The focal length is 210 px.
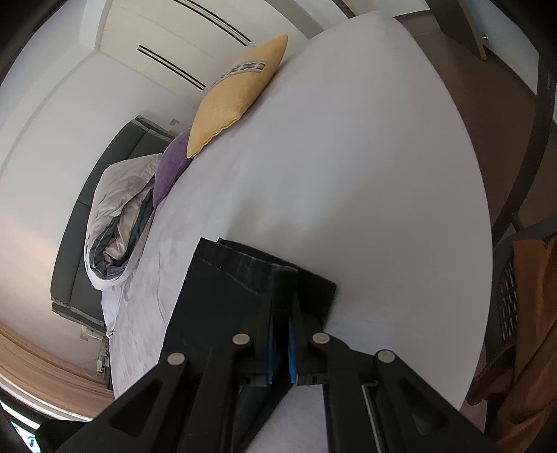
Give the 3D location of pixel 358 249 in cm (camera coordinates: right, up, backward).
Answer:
(5.4, -0.7, -13.9)

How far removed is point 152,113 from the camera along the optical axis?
168.0 centimetres

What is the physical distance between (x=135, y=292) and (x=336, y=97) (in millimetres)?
805

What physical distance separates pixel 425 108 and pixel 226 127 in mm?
491

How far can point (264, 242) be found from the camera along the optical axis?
214 millimetres

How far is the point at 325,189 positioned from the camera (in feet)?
0.603

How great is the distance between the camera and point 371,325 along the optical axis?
0.363 ft

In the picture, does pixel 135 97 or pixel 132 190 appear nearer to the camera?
pixel 132 190

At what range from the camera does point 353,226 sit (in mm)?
149

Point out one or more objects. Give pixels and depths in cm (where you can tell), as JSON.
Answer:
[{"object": "pants", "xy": [222, 296]}, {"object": "brown garment", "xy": [529, 313]}, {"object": "sheet", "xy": [348, 174], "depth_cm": 17.2}]

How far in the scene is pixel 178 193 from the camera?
2.111 ft

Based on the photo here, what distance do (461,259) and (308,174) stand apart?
163 mm

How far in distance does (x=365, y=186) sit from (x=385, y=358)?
129 millimetres

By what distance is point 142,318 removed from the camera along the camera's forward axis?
458 millimetres

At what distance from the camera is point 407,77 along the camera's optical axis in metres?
0.162

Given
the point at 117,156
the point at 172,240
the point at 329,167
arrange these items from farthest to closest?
the point at 117,156 > the point at 172,240 > the point at 329,167

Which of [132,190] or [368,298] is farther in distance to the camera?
[132,190]

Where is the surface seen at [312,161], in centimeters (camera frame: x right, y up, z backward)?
(3.6, 8.2, -21.3)
